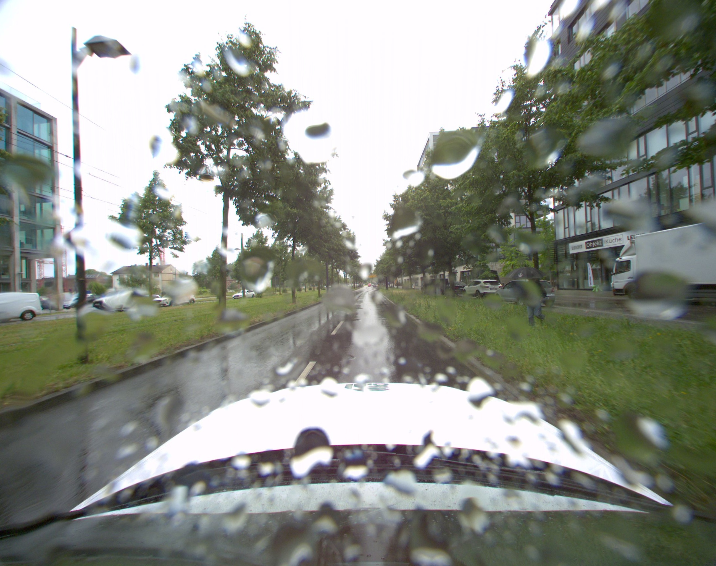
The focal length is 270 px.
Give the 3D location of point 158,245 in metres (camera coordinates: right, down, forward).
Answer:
(-16.53, -2.87, 21.68)

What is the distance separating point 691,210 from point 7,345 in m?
31.5

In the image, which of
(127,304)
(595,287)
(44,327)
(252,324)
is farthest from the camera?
(127,304)

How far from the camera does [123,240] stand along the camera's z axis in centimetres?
1988

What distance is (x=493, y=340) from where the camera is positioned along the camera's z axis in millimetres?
5645

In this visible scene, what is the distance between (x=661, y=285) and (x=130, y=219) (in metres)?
31.9

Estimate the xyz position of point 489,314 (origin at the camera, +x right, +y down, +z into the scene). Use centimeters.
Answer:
(484, 123, 1028)

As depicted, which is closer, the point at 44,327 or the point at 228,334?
the point at 228,334

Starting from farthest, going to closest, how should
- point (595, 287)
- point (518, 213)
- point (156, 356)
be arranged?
point (595, 287) > point (518, 213) > point (156, 356)

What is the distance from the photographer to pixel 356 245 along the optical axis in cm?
4051

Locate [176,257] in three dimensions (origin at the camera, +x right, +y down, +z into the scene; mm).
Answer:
(-15626, -1941, 22504)

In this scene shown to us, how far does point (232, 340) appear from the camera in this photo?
25.5 ft

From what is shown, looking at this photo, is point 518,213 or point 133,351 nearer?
point 133,351

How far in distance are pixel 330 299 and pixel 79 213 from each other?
23429mm

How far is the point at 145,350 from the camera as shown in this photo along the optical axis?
19.7 feet

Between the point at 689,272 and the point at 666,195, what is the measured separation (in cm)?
1242

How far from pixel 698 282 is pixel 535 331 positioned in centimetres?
1130

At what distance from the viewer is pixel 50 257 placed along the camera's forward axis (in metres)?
33.9

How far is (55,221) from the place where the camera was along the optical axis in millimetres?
34591

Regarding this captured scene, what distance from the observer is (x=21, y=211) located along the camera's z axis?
30996mm

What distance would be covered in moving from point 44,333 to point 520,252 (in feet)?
144

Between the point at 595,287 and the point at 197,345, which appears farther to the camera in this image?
the point at 595,287

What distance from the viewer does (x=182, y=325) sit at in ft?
35.9
